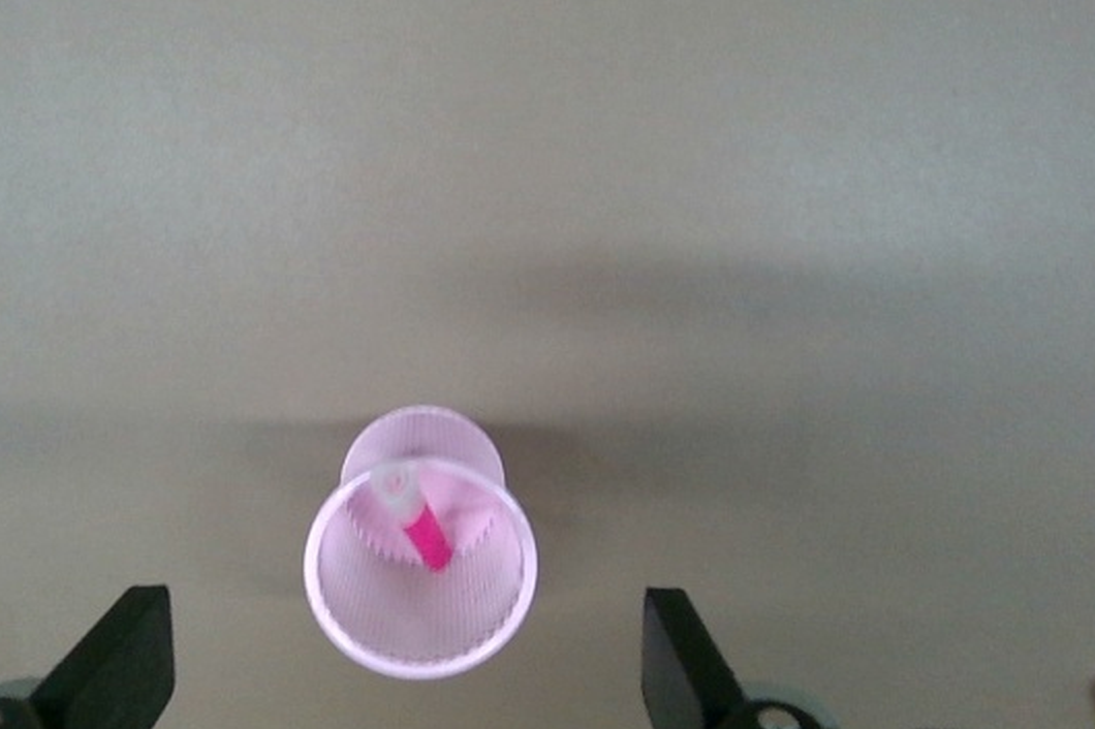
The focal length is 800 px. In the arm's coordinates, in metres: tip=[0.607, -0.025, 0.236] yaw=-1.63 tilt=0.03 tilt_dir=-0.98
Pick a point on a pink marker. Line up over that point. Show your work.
Pink marker: pixel (395, 480)
Going straight down, the gripper lands at: (426, 451)
Error right in the picture: about -0.010 m
Error up in the picture: about -0.002 m
Picture right, in the arm's axes = (cos(yaw), sin(yaw)) = (cos(-1.63), sin(-1.63)) = (-0.059, -0.998)
Picture up, in the arm's axes = (-sin(yaw), cos(yaw)) = (0.998, -0.059)
Move = error right * picture right + error up * picture up = -0.010 * (-0.059, -0.998) + (-0.002) * (0.998, -0.059) = (-0.001, 0.010) m
New position = tip + move = (0.607, -0.025) + (-0.001, 0.010) = (0.606, -0.015) m
Length of the move = sqrt((-0.001)^2 + 0.010^2) = 0.010 m
Lined up before the move (within 0.02 m)? 0.010 < 0.02, so yes
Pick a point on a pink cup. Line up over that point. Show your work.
Pink cup: pixel (403, 618)
Going straight down, the gripper lands at: (426, 451)
Error right in the picture: about -0.011 m
Error up in the picture: about -0.077 m
Picture right, in the arm's axes = (cos(yaw), sin(yaw)) = (cos(-1.63), sin(-1.63)) = (-0.059, -0.998)
Picture up, in the arm's axes = (-sin(yaw), cos(yaw)) = (0.998, -0.059)
Move = error right * picture right + error up * picture up = -0.011 * (-0.059, -0.998) + (-0.077) * (0.998, -0.059) = (-0.076, 0.016) m
New position = tip + move = (0.607, -0.025) + (-0.076, 0.016) = (0.531, -0.009) m
Length of the move = sqrt((-0.076)^2 + 0.016^2) = 0.078 m
Lined up before the move (within 0.02 m)? 0.078 >= 0.02, so no
